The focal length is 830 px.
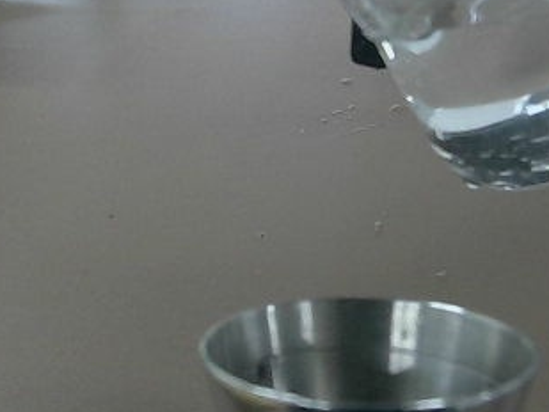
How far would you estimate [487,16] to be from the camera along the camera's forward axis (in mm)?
156

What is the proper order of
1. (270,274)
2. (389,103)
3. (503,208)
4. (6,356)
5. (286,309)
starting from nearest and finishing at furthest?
(286,309), (6,356), (270,274), (503,208), (389,103)

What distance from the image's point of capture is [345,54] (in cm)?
69.3

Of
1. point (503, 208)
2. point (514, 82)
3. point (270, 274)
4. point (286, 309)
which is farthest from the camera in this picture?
point (503, 208)

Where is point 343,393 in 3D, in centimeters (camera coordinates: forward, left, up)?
(13.0, -1.1, -2.9)

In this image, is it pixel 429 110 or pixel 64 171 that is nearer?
pixel 429 110

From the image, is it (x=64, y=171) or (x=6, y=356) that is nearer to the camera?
(x=6, y=356)

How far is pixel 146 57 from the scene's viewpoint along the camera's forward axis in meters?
0.715

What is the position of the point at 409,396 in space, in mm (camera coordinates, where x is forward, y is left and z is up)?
(129, -21, -30)

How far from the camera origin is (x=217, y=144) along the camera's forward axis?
22.24 inches

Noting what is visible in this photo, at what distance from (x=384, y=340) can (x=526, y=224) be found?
13.70 inches

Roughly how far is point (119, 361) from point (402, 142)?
254 mm

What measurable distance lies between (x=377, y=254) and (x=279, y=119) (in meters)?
0.181

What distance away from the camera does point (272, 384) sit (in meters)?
0.126

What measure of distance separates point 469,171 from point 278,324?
72 millimetres

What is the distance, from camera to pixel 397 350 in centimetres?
13.1

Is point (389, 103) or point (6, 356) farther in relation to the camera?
point (389, 103)

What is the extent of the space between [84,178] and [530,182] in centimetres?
40.3

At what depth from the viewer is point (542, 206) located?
0.469 metres

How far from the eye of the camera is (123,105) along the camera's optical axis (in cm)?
63.1

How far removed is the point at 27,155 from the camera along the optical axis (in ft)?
1.874

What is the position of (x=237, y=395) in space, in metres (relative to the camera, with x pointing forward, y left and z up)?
(0.107, 0.005, -0.024)
